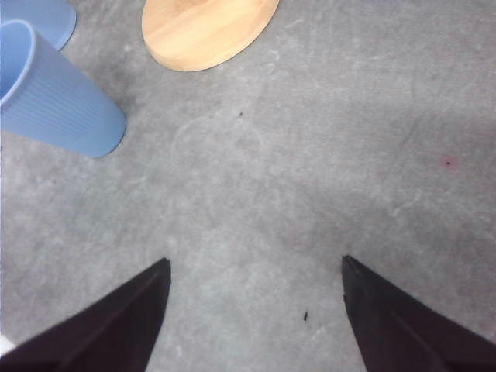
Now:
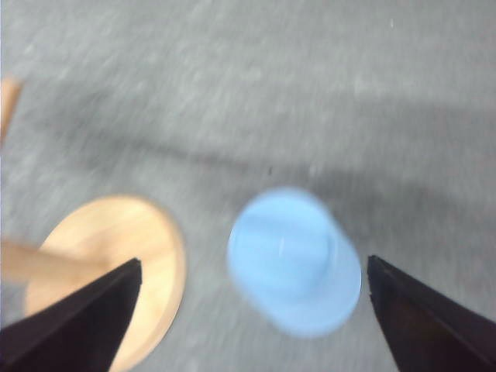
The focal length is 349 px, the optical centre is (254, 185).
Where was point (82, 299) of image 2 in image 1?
on the gripper
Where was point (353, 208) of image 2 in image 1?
out of view
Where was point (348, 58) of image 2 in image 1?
out of view
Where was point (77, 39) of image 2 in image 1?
out of view
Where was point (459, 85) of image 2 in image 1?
out of view
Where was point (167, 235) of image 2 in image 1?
out of view
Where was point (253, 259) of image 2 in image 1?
out of view
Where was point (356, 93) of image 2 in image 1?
out of view
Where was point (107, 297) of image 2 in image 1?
on the gripper
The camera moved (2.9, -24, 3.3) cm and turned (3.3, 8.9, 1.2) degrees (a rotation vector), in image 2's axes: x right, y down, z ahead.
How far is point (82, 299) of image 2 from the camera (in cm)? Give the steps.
In image 1: it moves with the camera, so can't triangulate
Estimated depth ≈ 9.3 cm
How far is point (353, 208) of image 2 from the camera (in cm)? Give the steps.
In image 1: out of view, so can't triangulate
Estimated depth ≈ 28.2 cm
